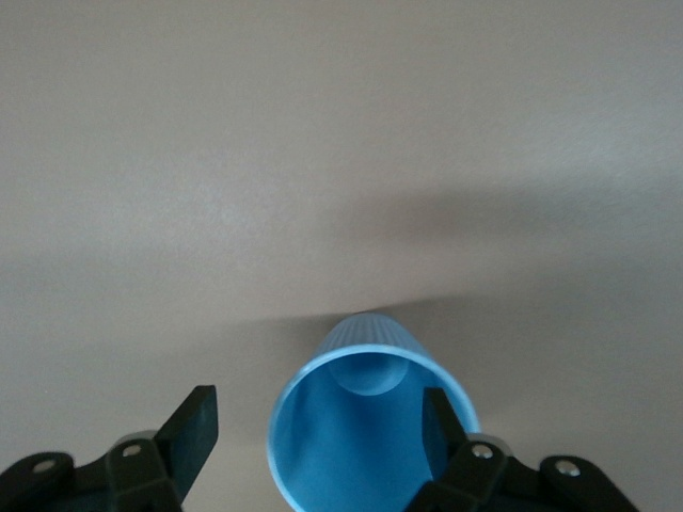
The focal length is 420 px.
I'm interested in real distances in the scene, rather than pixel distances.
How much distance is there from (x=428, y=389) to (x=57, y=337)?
239mm

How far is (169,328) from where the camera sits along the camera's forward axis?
25.5 cm

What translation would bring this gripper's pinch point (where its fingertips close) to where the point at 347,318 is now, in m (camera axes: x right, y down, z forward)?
(0.012, -0.028, 0.081)

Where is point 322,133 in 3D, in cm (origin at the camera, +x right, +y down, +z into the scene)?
(-1.3, -7.3, 23.9)

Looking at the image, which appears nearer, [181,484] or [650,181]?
[181,484]

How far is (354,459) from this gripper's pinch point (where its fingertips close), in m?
0.047

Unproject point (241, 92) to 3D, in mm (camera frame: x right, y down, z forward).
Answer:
(-60, -97, 238)

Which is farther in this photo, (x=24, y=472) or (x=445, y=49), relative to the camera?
(x=445, y=49)

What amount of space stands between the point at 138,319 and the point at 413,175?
0.189 meters

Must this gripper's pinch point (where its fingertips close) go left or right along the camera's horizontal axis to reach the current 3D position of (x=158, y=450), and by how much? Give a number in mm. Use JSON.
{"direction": "left", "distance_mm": 41}

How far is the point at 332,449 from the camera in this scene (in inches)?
7.67

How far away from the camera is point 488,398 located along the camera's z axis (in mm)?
254

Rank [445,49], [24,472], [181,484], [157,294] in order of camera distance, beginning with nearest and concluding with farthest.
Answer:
[24,472]
[181,484]
[445,49]
[157,294]

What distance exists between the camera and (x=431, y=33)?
0.231 meters

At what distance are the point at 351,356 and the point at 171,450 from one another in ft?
0.478

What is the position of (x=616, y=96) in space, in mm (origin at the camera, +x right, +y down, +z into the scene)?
(153, -93, 231)

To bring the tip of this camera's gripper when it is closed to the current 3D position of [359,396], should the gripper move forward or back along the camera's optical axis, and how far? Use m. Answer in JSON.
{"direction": "forward", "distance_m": 0.088}

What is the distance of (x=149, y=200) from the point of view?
0.809ft

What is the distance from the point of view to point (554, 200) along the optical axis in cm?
23.9

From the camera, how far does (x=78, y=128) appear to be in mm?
243

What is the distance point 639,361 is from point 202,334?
10.52 inches

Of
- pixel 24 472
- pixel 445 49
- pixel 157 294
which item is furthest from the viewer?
pixel 157 294

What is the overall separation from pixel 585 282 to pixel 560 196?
5.3 cm

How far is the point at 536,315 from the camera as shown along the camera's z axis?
24.7 cm

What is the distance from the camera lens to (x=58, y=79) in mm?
240
